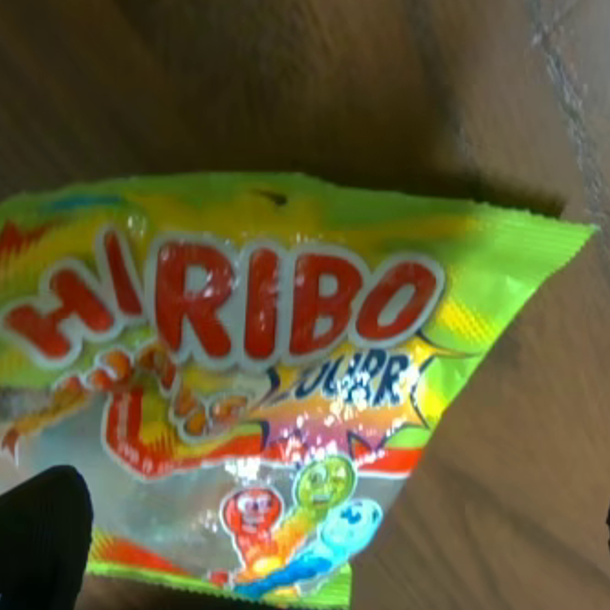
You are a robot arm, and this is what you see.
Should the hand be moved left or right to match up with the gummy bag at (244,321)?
left
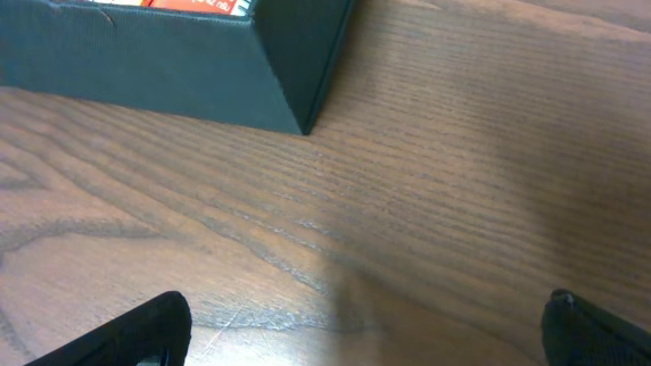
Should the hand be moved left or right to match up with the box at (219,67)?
left
